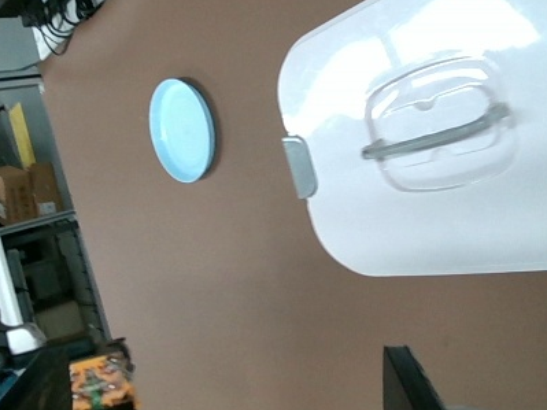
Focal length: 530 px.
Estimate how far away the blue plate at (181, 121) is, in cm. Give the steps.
Physical span: about 18.5 cm
Opposite edges: (182, 81), (182, 181)
Span in pixels = 181 - 81 = 100 px
Depth = focal length * physical span / span in pixels = 530 * 18.5 / 100 = 98.0 cm
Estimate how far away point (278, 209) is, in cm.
81.1
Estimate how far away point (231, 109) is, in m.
0.849
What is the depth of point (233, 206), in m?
0.897
